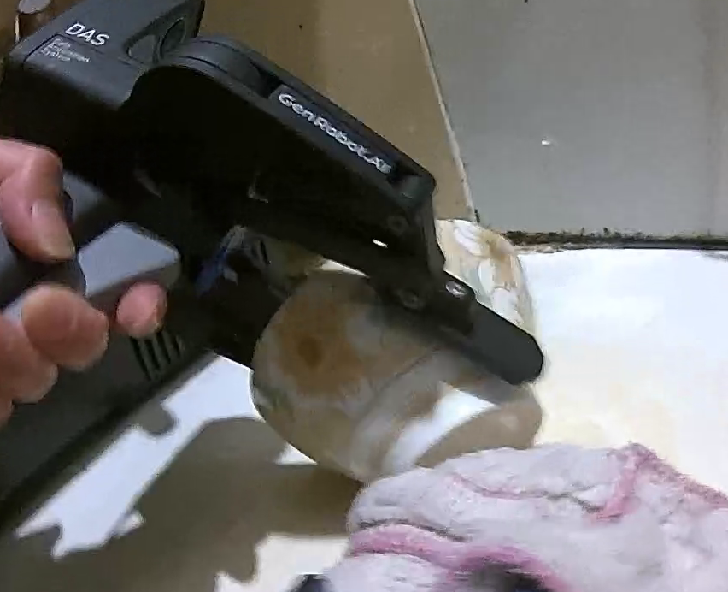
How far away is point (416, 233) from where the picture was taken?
0.177 m

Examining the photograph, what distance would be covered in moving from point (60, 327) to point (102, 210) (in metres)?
0.045

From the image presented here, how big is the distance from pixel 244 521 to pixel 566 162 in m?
0.394

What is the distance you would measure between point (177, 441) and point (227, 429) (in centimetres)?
3.3

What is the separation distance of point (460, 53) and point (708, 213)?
241mm

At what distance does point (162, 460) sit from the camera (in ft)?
1.082

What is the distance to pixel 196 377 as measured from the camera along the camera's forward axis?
0.416 metres

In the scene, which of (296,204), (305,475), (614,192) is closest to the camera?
(296,204)

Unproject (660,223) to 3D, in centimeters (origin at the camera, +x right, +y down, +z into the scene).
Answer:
(23.0, -6.6, 46.5)

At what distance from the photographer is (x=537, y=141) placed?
51.5cm

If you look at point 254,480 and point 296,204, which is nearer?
point 296,204

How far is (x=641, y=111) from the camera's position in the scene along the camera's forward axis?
0.451m

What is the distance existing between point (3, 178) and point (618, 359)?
0.854 feet

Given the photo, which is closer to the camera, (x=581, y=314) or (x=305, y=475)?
(x=305, y=475)

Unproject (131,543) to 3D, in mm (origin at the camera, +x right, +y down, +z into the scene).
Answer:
(-112, 111, 270)

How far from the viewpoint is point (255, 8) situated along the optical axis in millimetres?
594

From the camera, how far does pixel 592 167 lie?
49.7 centimetres

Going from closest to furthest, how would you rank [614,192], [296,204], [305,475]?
1. [296,204]
2. [305,475]
3. [614,192]

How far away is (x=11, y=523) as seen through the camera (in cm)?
32.8

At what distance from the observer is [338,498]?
25.2cm

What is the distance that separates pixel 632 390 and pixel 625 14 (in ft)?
1.036

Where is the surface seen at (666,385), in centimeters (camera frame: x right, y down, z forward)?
(13.0, 3.4, 25.1)
